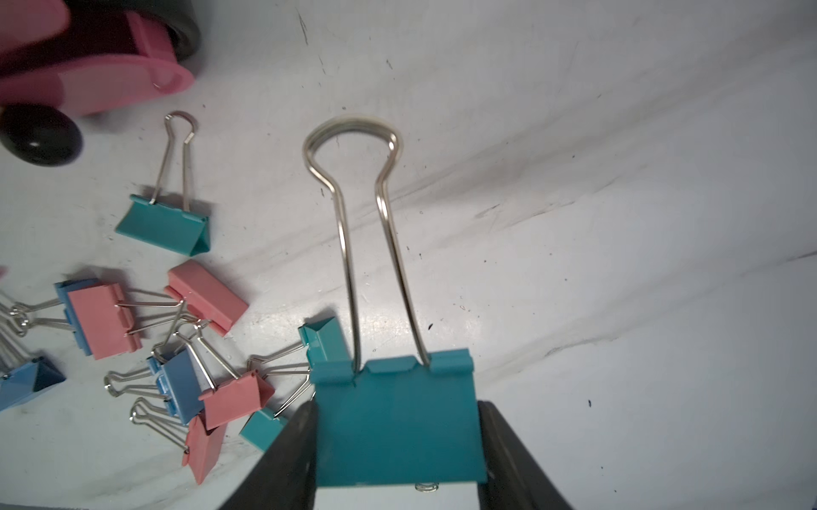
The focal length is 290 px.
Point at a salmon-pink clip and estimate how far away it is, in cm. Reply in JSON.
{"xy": [202, 441], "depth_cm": 21.4}
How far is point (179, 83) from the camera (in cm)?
15.8
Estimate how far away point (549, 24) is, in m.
0.148
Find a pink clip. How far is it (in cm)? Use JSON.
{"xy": [214, 303], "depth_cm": 18.5}
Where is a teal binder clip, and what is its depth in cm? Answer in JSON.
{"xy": [157, 224], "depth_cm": 17.5}
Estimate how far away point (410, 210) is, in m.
0.175
